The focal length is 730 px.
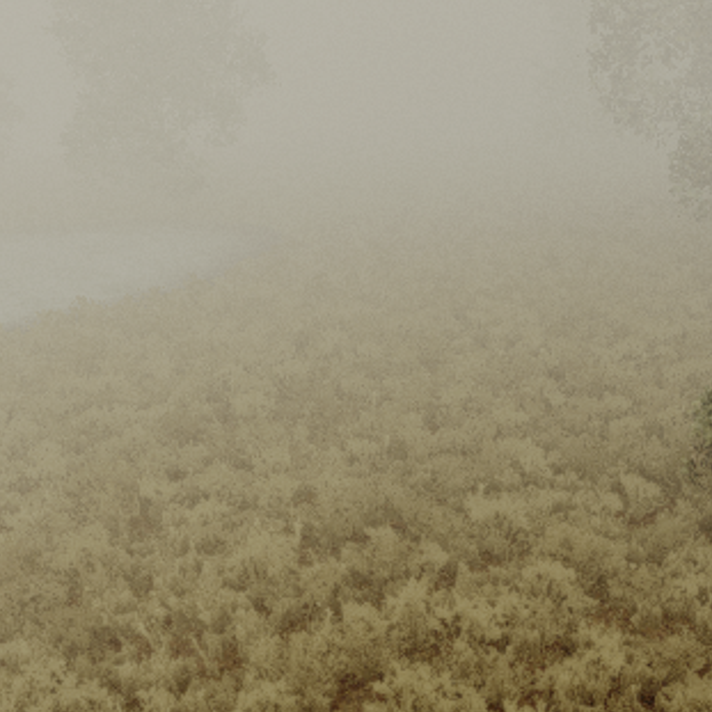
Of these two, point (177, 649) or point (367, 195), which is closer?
point (177, 649)

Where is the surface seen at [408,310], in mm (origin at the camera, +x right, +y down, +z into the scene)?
(1261, -927, 16832)

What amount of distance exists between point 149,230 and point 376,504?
2491 centimetres

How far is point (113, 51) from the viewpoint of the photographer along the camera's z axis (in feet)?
106

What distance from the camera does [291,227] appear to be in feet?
94.9

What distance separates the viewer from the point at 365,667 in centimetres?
654

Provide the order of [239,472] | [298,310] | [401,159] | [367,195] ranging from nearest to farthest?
[239,472]
[298,310]
[367,195]
[401,159]

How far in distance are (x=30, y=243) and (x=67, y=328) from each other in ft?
45.1

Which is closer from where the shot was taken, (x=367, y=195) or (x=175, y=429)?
(x=175, y=429)

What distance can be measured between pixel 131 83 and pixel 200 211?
4938 mm

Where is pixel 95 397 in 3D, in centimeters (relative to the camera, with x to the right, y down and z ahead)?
(-405, 79, 1273)

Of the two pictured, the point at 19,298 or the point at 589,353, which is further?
the point at 19,298

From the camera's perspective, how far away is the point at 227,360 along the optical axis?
14199mm

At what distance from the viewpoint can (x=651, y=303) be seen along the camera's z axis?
16.9 m

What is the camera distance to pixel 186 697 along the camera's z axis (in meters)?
6.22

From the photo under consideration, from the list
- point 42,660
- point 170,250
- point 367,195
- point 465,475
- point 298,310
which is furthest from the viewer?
point 367,195

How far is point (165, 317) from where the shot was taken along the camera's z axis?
16.6 meters

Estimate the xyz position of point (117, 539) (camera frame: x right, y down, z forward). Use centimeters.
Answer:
(-275, 222, 903)

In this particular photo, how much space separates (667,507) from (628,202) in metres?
26.1

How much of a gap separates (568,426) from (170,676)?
6.96m
